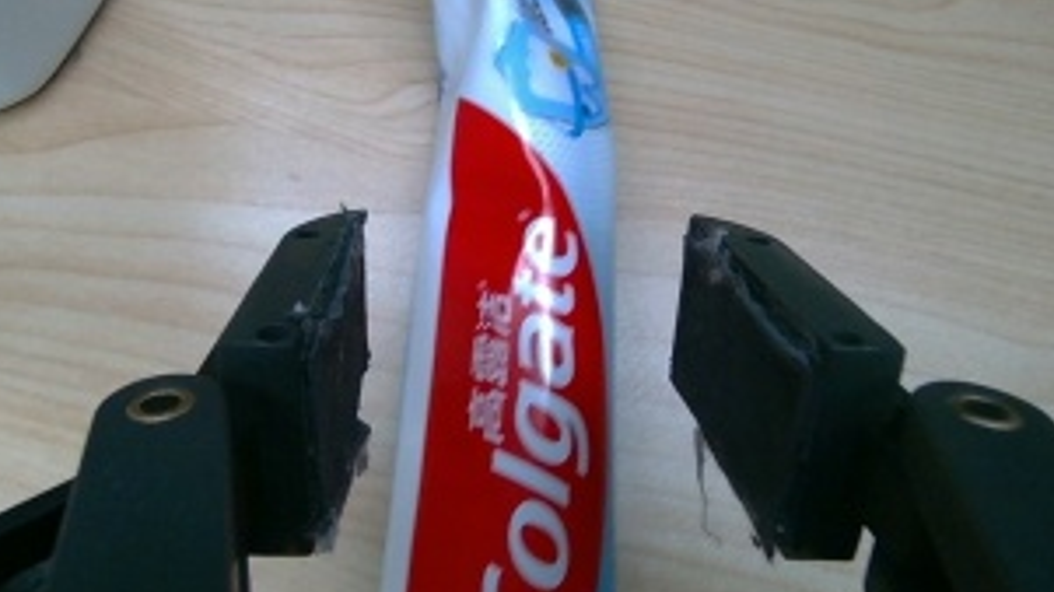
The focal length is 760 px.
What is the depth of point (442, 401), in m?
0.122
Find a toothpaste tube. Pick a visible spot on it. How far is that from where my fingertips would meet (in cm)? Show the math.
Where the fingertips would meet: at (521, 292), depth: about 11.2 cm
Toothpaste tube: at (516, 355), depth: about 12.2 cm
Forward = object depth - fingertip depth = 12.2 - 11.2 = 1.0 cm
Right of the fingertips: about 0.0 cm
Down from the fingertips: about 1.1 cm
Straight-line distance = sqrt(forward^2 + right^2 + down^2) = sqrt(1.0^2 + 0.0^2 + 1.1^2) = 1.5 cm
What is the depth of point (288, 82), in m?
0.195
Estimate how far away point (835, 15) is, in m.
0.205
